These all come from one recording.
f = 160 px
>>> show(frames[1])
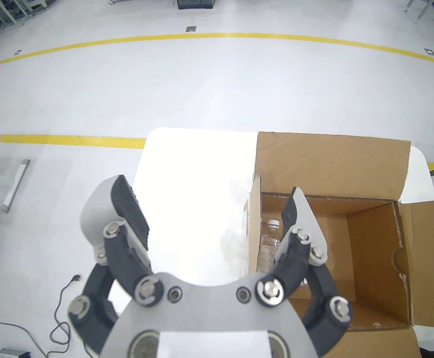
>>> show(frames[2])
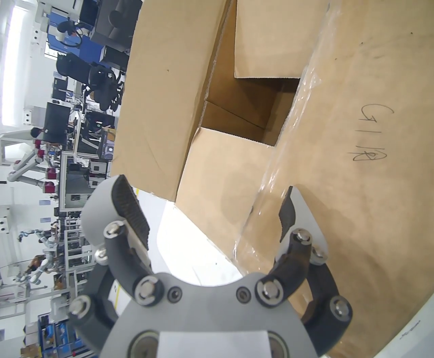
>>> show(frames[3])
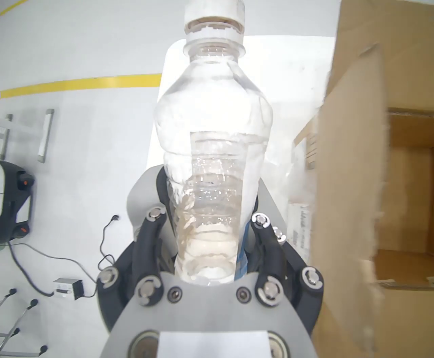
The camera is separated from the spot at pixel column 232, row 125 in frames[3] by 0.07 m.
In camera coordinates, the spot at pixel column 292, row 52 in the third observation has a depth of 0.38 m.
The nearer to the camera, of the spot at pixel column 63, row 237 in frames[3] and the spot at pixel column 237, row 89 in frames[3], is the spot at pixel column 237, row 89 in frames[3].
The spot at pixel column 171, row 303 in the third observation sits 0.05 m from the camera.
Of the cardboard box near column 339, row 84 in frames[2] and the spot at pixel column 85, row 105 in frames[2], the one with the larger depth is the spot at pixel column 85, row 105 in frames[2].
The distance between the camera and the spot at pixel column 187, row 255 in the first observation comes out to 0.45 m.
